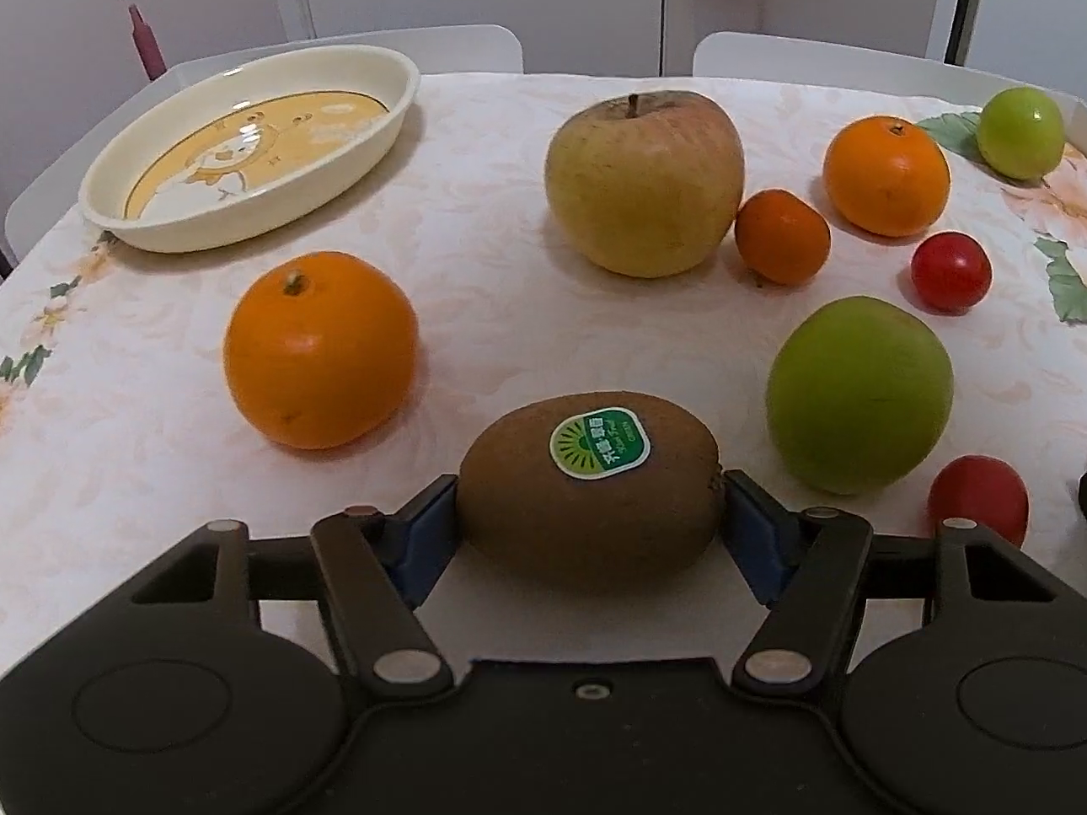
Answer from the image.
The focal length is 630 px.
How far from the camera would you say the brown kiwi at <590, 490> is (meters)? Estimated at 0.122 meters.
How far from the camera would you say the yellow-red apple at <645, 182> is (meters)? Estimated at 0.190 meters.
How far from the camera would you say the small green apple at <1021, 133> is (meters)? Estimated at 0.267 meters.
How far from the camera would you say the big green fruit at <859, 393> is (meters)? Estimated at 0.142 meters.
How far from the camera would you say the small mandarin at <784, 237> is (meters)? Estimated at 0.209 meters.
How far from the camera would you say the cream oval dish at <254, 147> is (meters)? Estimated at 0.308 meters.
